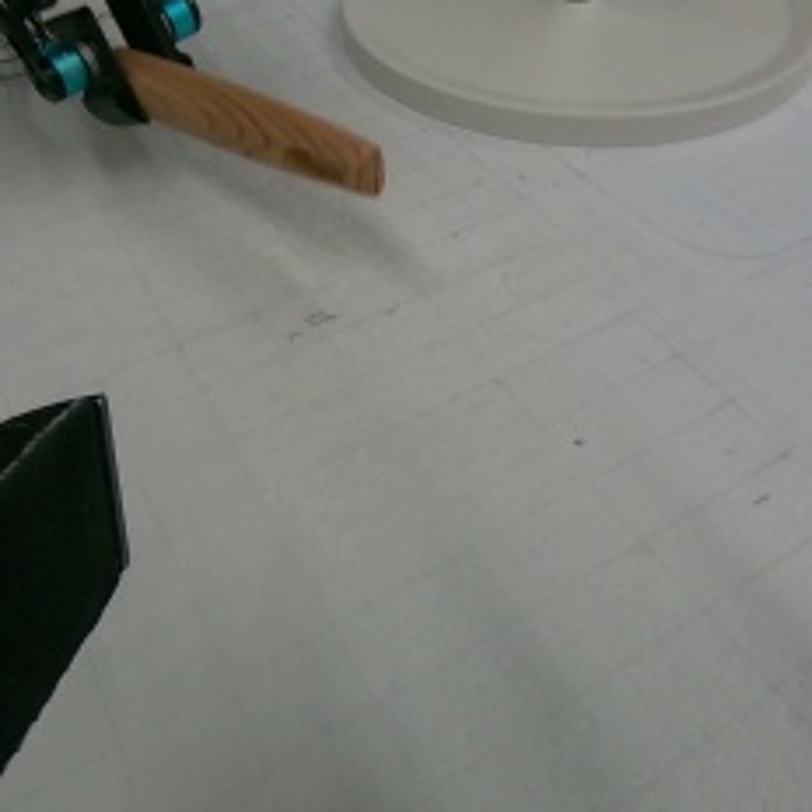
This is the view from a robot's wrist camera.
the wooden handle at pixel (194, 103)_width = 16 mm
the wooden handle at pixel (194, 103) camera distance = 237 mm
